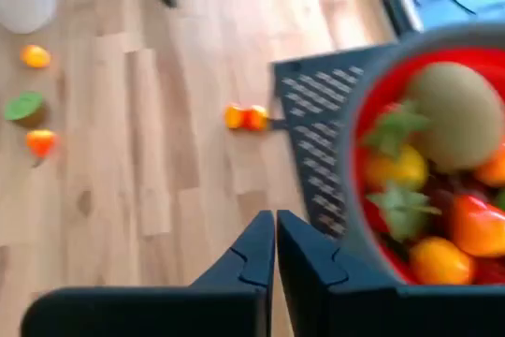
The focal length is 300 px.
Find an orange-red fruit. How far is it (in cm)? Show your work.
Position in the image: (488, 233)
Edges: (473, 254), (496, 208)
Span in pixels = √((496 - 473)² + (254 - 208)²) = 51 px
Actual span ≈ 3.1 cm
Distance from the camera = focal length × actual span / span in pixels = 300 × 3.1 / 51 = 18.2 cm
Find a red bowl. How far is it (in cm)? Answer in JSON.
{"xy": [497, 48], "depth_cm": 20.3}
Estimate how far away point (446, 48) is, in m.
0.202
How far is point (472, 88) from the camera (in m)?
0.176
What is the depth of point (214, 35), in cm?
46.4
